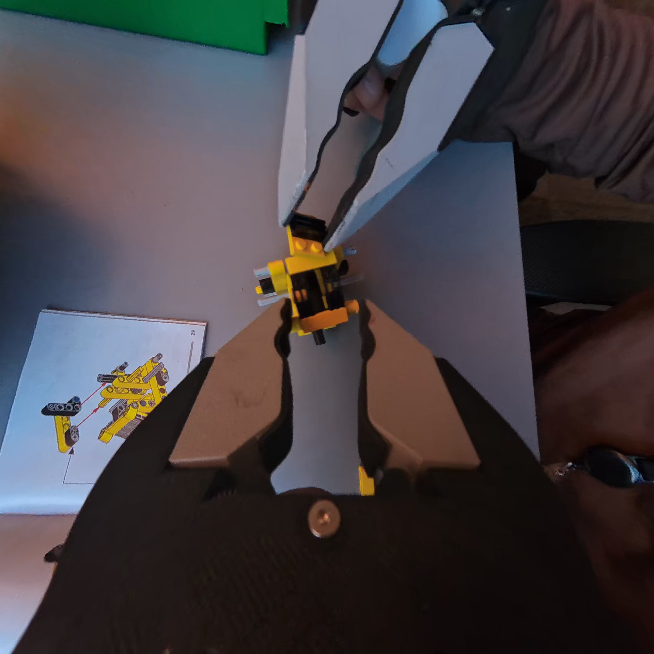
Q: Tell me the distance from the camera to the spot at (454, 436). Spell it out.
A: Sixty-eight millimetres.
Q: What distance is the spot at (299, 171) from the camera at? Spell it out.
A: One hundred eleven millimetres.
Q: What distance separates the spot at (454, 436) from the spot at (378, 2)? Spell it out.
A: One hundred forty-five millimetres.
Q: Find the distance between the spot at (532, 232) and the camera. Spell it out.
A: Two hundred ninety millimetres.
